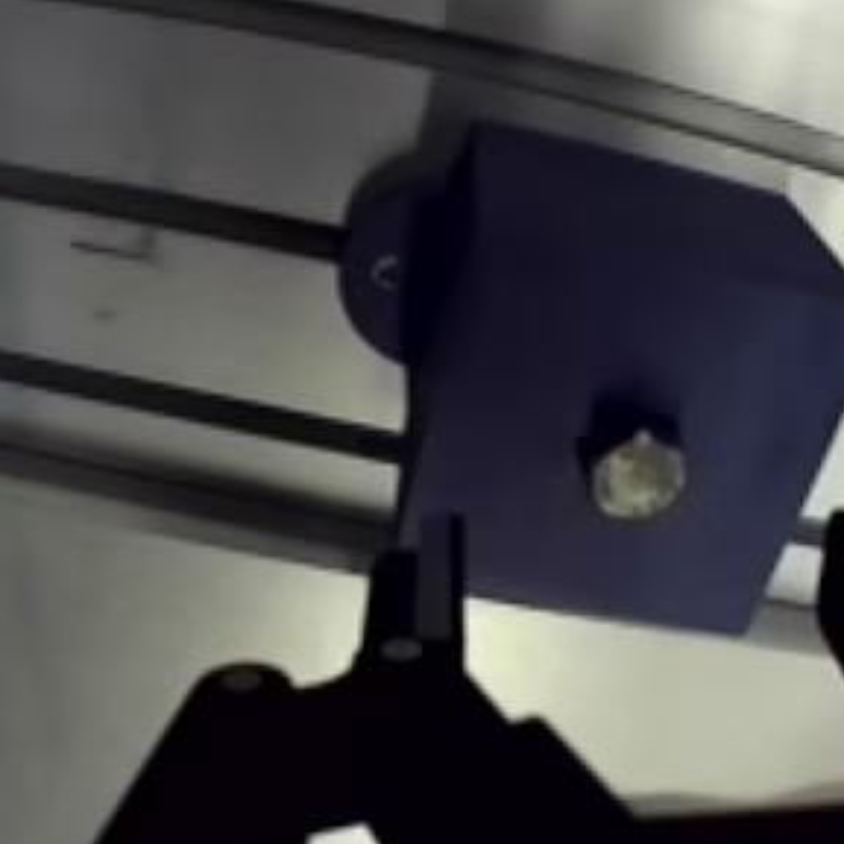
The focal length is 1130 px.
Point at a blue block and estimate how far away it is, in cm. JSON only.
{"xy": [622, 373], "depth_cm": 19.3}
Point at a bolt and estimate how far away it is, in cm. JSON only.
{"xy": [637, 470], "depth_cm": 19.3}
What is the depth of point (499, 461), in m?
0.202
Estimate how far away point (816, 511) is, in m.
0.291
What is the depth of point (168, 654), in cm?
30.7
